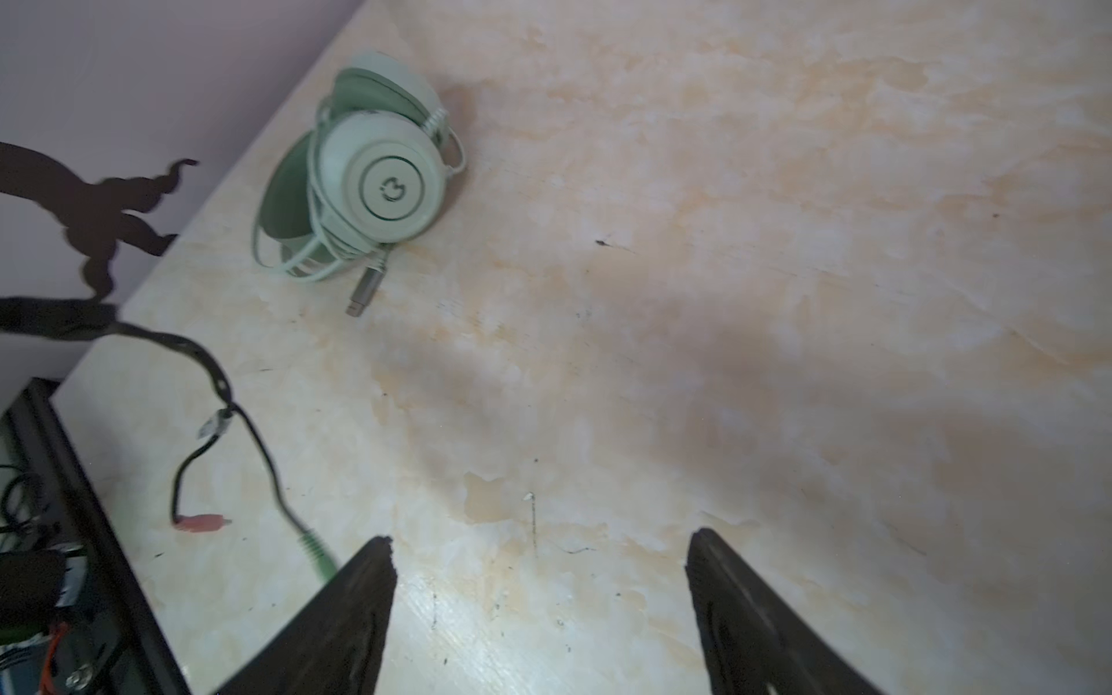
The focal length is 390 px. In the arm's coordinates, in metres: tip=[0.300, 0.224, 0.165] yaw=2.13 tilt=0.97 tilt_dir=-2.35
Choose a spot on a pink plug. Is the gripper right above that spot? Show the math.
Pink plug: pixel (206, 522)
Going straight down, the gripper lands at: (619, 542)
Error right in the image ≈ -0.341 m
Error up in the image ≈ 0.014 m
Image right, in the arm's axes = (cos(yaw), sin(yaw)) = (cos(2.13), sin(2.13)) = (-0.531, 0.848)
Image up, in the arm's axes = (-sin(yaw), cos(yaw)) = (-0.848, -0.531)
Move = error right · image right + error up · image up = -0.341 · (-0.531, 0.848) + 0.014 · (-0.848, -0.531) = (0.169, -0.297) m
Goal = tip + move = (0.300, 0.224) + (0.169, -0.297) = (0.469, -0.073) m
Length of the move = √(0.169² + (-0.297)²) = 0.342 m
Lined up (within 0.02 m)? 0.342 ≥ 0.02, so no
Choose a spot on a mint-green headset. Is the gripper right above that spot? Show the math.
Mint-green headset: pixel (353, 196)
Going straight down, the gripper lands at: (619, 542)
Error right in the image ≈ -0.175 m
Error up in the image ≈ 0.229 m
Image right, in the arm's axes = (cos(yaw), sin(yaw)) = (cos(2.13), sin(2.13)) = (-0.531, 0.848)
Image up, in the arm's axes = (-sin(yaw), cos(yaw)) = (-0.848, -0.531)
Move = error right · image right + error up · image up = -0.175 · (-0.531, 0.848) + 0.229 · (-0.848, -0.531) = (-0.101, -0.270) m
Goal = tip + move = (0.300, 0.224) + (-0.101, -0.270) = (0.199, -0.046) m
Length of the move = √((-0.101)² + (-0.270)²) = 0.288 m
Lined up (within 0.02 m)? 0.288 ≥ 0.02, so no
